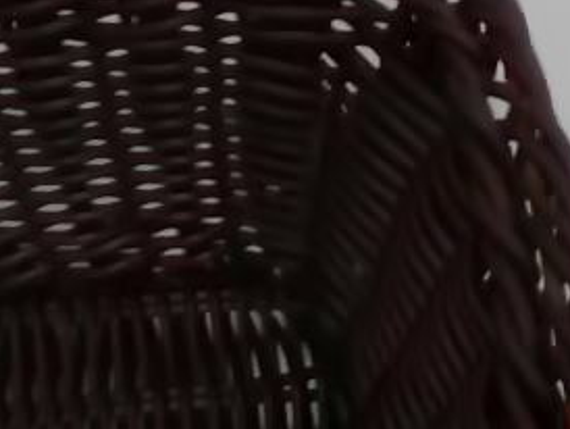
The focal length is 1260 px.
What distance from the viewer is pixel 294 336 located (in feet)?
1.223

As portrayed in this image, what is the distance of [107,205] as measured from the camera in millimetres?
354

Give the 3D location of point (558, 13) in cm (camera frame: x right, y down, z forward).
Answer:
(10.0, -7.3, 46.0)

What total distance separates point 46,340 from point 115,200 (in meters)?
0.048

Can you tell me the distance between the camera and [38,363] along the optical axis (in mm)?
363

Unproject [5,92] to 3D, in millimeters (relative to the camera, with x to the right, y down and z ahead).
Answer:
(-69, -30, 309)

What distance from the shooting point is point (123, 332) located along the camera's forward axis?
371 millimetres

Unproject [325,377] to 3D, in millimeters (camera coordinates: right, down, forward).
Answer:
(11, 46, 364)

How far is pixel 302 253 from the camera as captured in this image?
36.3cm

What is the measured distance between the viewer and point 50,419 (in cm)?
35.5

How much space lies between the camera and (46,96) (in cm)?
31.2

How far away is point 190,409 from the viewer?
0.362m

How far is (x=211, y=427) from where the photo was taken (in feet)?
1.181
